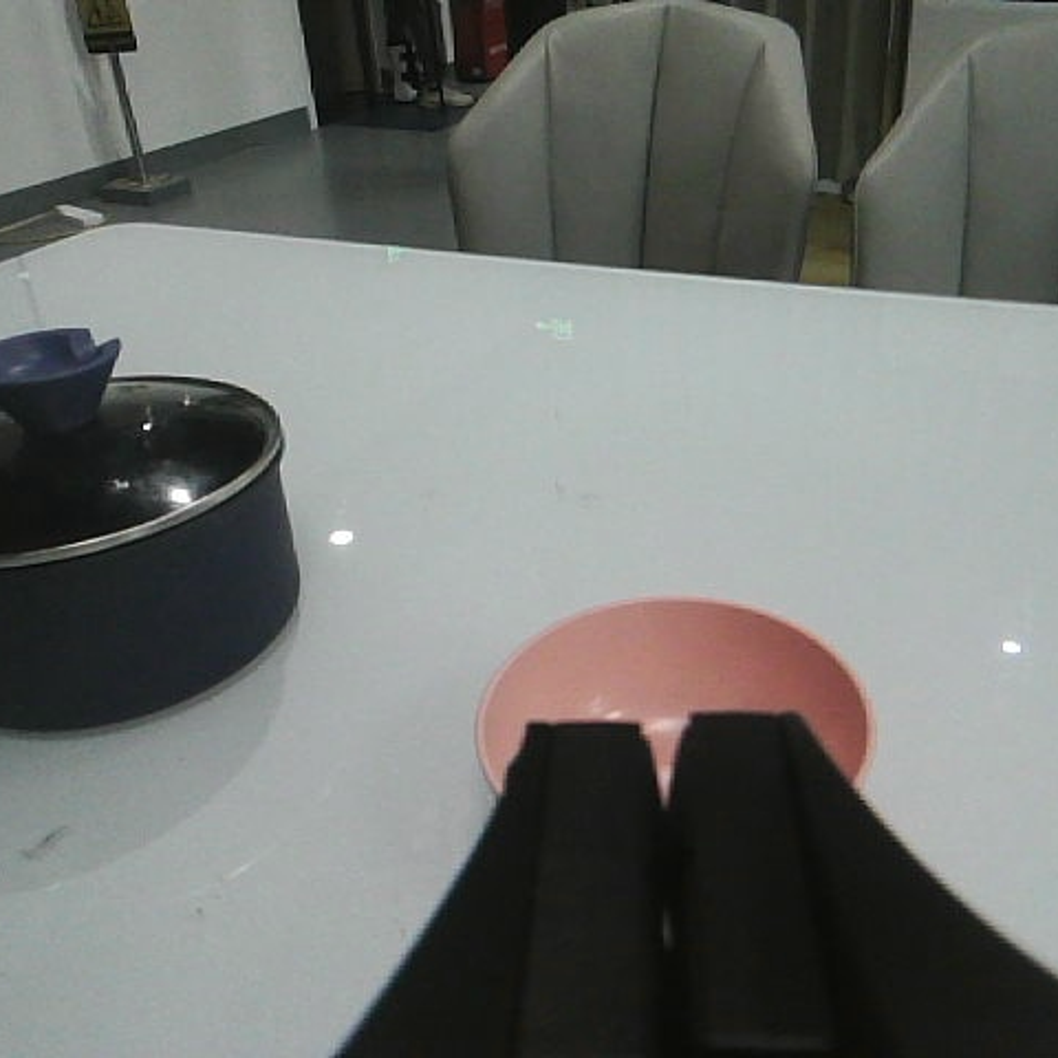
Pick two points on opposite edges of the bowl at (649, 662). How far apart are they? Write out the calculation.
Physical size ≈ 13.0 cm
Edge pixels: (486, 694), (862, 694)
Size in pixels = 862 - 486 = 376 px
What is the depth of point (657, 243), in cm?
144.0
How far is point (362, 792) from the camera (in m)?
0.42
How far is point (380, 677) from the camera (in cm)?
47.6
